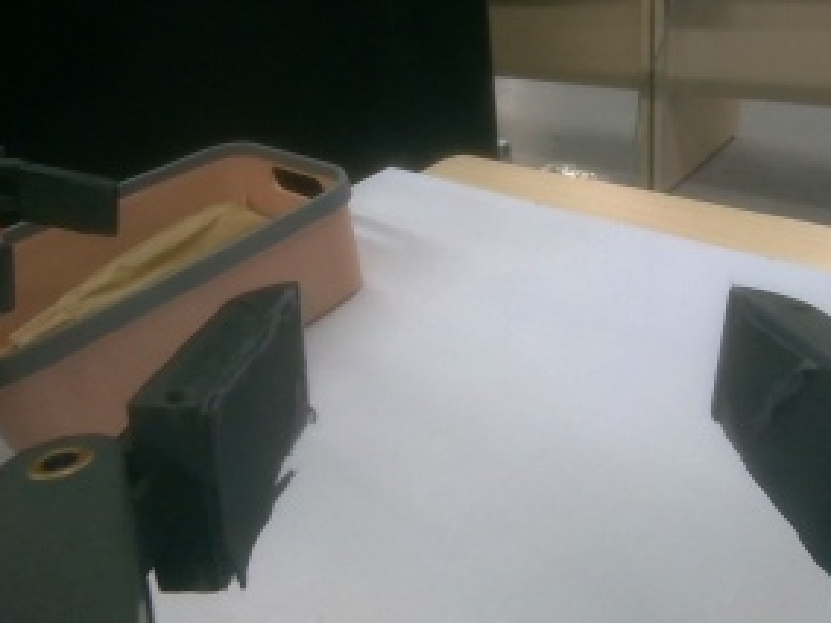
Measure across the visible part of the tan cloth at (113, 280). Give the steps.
Real size ≈ 19.8 cm
Edges: (12, 334), (247, 210)
Apparent size = √((247 − 12)² + (334 − 210)²) = 266 px
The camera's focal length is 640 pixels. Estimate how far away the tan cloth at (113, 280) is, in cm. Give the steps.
Distance = focal length × real size ÷ apparent size = 640 × 19.8 ÷ 266 = 47.6 cm
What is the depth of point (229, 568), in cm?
6.9
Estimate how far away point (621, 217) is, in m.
0.565
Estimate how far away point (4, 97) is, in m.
0.928
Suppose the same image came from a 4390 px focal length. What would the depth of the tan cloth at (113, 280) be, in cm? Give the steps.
Distance = focal length × real size ÷ apparent size = 4390 × 19.8 ÷ 266 = 326.8 cm
